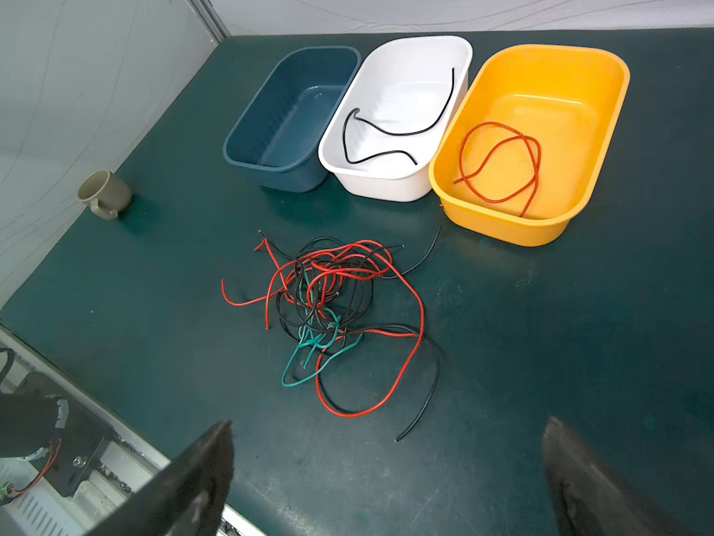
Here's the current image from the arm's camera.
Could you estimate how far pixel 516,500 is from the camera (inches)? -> 9.9 in
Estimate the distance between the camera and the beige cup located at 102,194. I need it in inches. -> 22.6 in
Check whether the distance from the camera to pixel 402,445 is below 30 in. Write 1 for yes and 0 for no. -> 1
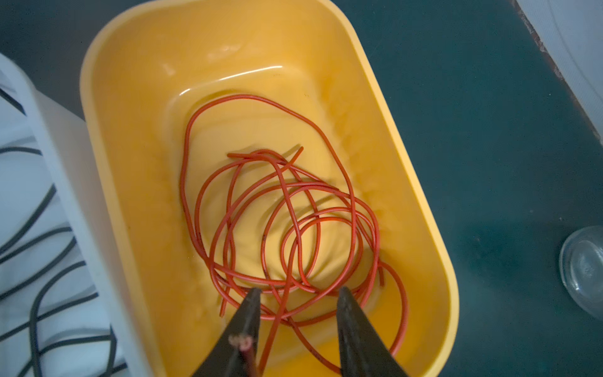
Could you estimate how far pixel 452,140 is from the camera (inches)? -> 8.5 in
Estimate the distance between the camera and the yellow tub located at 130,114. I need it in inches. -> 5.3 in
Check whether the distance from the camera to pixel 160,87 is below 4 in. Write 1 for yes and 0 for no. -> 0
